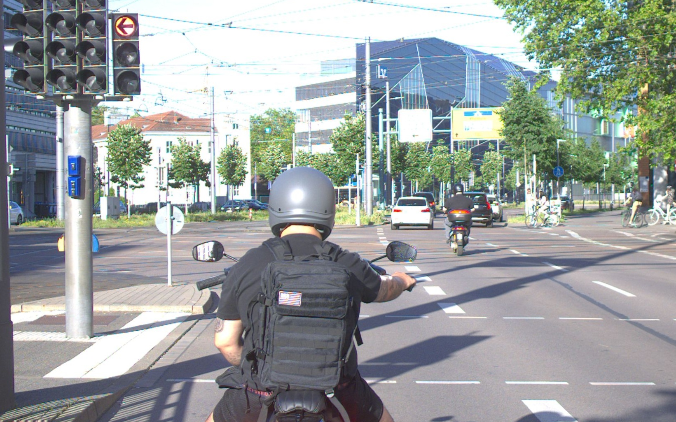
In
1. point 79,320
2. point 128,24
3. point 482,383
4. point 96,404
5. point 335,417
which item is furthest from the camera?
point 79,320

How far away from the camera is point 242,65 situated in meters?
44.1

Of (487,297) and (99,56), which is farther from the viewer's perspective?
(487,297)

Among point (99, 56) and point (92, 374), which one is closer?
point (92, 374)

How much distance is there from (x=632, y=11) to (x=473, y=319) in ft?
156

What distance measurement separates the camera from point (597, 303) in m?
19.7

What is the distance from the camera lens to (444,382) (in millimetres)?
11312

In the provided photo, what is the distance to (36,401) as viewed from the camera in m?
9.61

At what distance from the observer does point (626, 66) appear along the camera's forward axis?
67.6m

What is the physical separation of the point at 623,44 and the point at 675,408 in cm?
6128

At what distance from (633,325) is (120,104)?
655cm

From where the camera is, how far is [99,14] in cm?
1387

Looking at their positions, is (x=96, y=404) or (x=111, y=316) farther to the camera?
(x=111, y=316)

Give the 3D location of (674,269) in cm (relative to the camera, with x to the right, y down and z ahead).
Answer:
(645, 111, 2701)

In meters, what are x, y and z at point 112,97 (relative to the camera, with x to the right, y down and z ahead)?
(-2.19, -1.10, 13.74)

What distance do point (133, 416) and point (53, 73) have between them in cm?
518

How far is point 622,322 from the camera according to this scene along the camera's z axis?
17.0m

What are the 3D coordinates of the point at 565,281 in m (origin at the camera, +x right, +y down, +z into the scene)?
(3.81, 1.18, 23.55)

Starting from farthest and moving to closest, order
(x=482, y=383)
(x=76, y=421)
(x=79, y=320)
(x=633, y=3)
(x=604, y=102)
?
1. (x=604, y=102)
2. (x=633, y=3)
3. (x=79, y=320)
4. (x=482, y=383)
5. (x=76, y=421)

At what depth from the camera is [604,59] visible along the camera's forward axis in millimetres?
74239

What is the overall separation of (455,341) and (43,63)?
497 cm

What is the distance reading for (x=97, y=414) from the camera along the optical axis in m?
9.01

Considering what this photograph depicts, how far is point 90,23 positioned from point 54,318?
4135 mm
